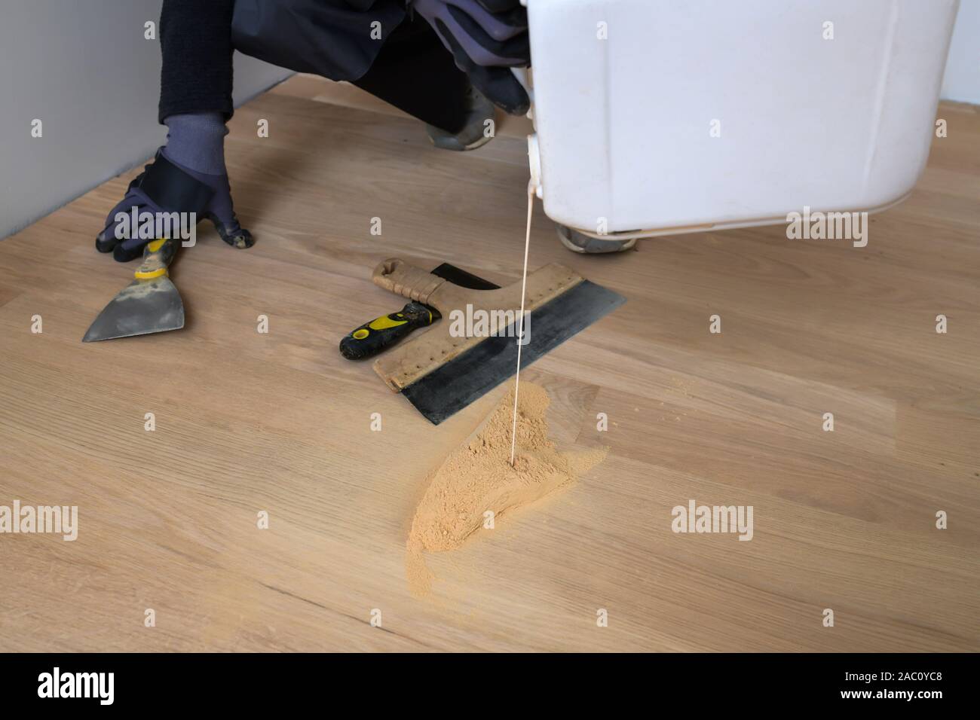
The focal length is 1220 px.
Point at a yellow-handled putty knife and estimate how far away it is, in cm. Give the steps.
Pixel: (143, 299)
Opposite edges: (90, 342), (179, 241)
Span in the image = √((179 − 90)² + (342 − 241)²) = 135 px
Real span ≈ 13.7 cm
Depth = focal length × real span ÷ span in the image = 1220 × 13.7 ÷ 135 = 123.8 cm
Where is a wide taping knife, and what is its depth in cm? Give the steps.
Pixel: (483, 354)
Opposite edges: (373, 365), (620, 295)
Span in the image = √((620 − 373)² + (365 − 295)²) = 257 px
Real span ≈ 25.5 cm
Depth = focal length × real span ÷ span in the image = 1220 × 25.5 ÷ 257 = 121.1 cm
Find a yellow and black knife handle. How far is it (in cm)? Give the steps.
Pixel: (386, 330)
Opposite edges: (340, 352), (435, 309)
Span in the image = √((435 − 340)² + (352 − 309)²) = 104 px
Real span ≈ 10.3 cm
Depth = focal length × real span ÷ span in the image = 1220 × 10.3 ÷ 104 = 120.8 cm
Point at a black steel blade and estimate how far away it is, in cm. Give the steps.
Pixel: (503, 352)
Opposite edges: (418, 407), (614, 292)
Span in the image = √((614 − 418)² + (407 − 292)²) = 227 px
Real span ≈ 22.2 cm
Depth = focal length × real span ÷ span in the image = 1220 × 22.2 ÷ 227 = 119.3 cm
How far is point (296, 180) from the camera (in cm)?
147.7
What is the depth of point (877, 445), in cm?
109.7
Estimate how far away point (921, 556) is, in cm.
100.9
